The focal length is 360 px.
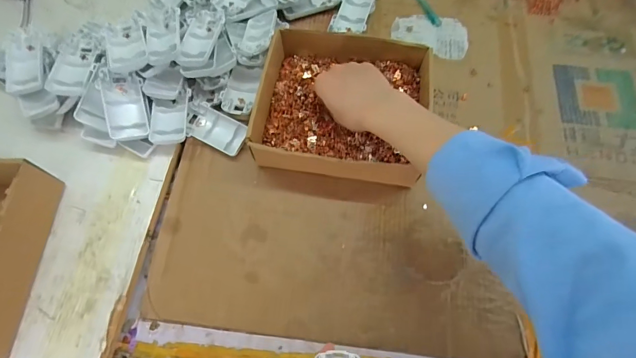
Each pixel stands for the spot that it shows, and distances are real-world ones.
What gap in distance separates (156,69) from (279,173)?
8.24 inches

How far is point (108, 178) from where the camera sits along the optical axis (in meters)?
0.466

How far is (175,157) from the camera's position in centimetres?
47.9

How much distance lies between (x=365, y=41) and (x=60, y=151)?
1.430ft

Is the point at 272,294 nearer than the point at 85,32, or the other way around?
the point at 272,294

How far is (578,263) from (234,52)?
42.9 centimetres

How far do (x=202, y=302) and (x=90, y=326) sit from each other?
0.119 metres

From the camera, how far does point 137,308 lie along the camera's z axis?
0.423 m

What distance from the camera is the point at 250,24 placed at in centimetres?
51.8

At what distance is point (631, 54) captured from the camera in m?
0.520

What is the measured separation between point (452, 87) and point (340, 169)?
0.213 meters

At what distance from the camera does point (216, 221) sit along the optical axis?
454 millimetres

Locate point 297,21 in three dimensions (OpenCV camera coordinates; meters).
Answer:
(-0.033, -0.245, 0.564)

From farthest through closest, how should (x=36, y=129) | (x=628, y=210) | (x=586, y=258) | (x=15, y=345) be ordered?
(x=36, y=129), (x=628, y=210), (x=15, y=345), (x=586, y=258)

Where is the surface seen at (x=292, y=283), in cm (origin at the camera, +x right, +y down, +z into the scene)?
(-3.1, 12.4, 42.9)

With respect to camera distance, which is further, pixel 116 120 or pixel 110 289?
pixel 116 120

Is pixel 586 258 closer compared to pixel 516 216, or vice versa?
pixel 586 258

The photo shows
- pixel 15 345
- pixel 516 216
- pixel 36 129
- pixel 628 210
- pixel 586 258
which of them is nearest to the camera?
pixel 586 258

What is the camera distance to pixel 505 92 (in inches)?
20.05

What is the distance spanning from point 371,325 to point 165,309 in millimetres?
237

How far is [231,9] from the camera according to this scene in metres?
0.518

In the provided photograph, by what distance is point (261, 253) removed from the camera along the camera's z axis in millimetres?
442

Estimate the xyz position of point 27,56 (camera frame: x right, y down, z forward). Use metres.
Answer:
(-0.375, -0.158, 0.466)
